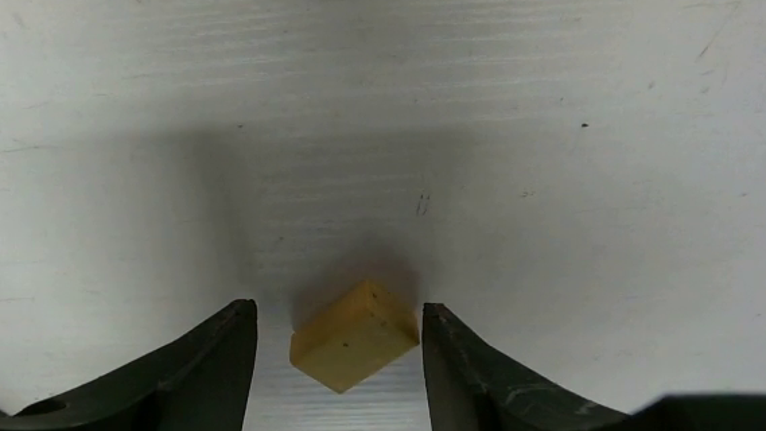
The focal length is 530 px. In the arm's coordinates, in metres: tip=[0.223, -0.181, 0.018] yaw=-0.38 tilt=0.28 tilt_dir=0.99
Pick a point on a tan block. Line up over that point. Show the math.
Tan block: at (364, 330)
Spot straight below the gripper: (337, 313)
Gap right in the image: about 0.007 m
Gap up in the image: about -0.001 m
Image right, in the arm's axes = (cos(yaw), sin(yaw)) = (cos(-0.38), sin(-0.38)) = (0.929, -0.371)
Image up, in the arm's axes = (-sin(yaw), cos(yaw)) = (0.371, 0.929)
Move = gap right * image right + gap up * image up = 0.007 * (0.929, -0.371) + (-0.001) * (0.371, 0.929) = (0.006, -0.004) m
Target = tip + move = (0.223, -0.181) + (0.006, -0.004) = (0.229, -0.185) m
Distance to move = sqrt(0.006^2 + (-0.004)^2) = 0.007 m
Lined up before moving (within 0.02 m)? 0.007 < 0.02, so yes
